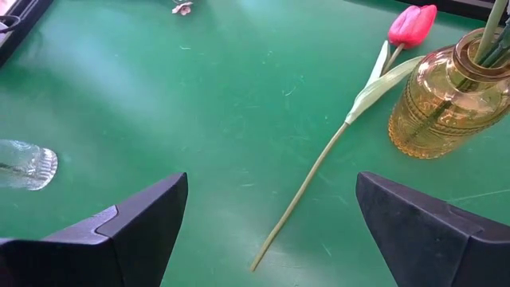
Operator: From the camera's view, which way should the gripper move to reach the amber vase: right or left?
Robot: Right
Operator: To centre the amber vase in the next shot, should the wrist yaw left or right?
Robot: Right
